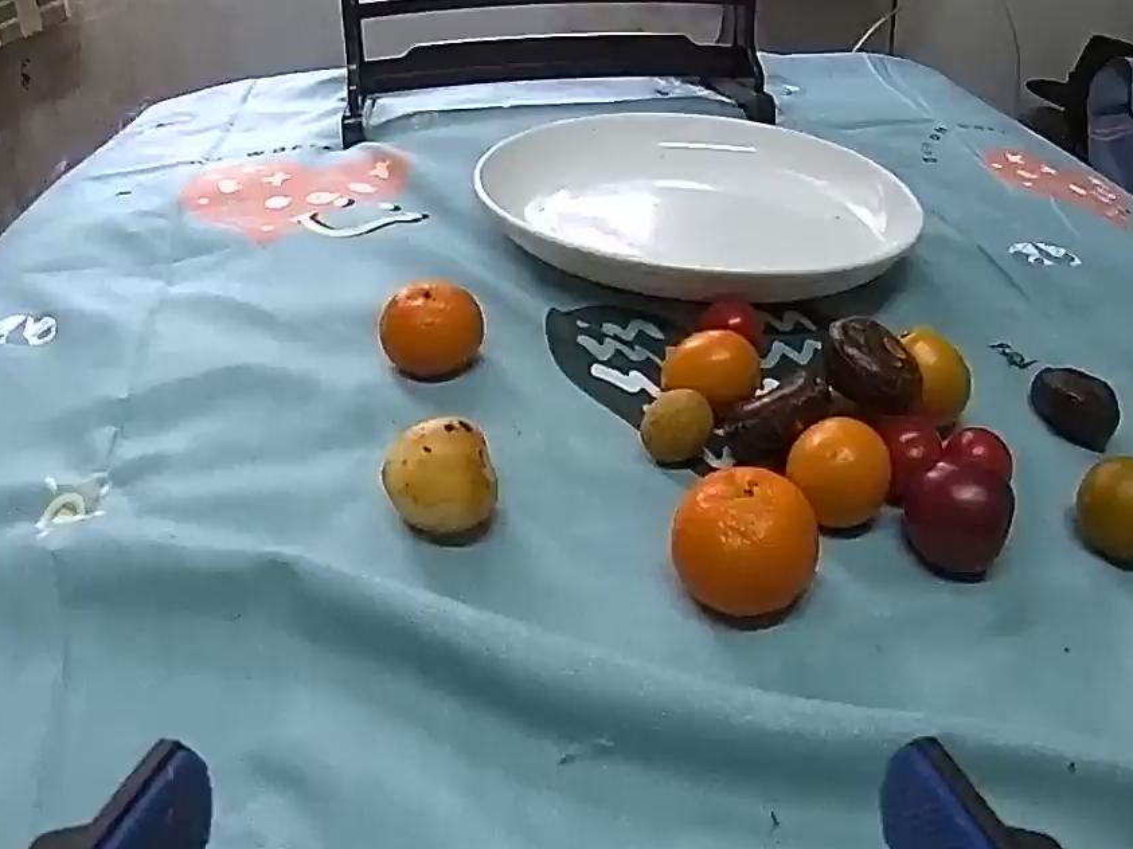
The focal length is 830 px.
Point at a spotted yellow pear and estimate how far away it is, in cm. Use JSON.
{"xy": [441, 477], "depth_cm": 26.6}
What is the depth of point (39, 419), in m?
0.333
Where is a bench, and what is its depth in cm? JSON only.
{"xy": [492, 813], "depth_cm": 20.0}
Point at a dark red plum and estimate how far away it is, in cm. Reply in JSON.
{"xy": [958, 517], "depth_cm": 24.5}
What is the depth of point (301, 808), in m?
0.202
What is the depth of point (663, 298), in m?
0.395
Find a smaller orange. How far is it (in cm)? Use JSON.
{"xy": [837, 473], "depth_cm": 26.2}
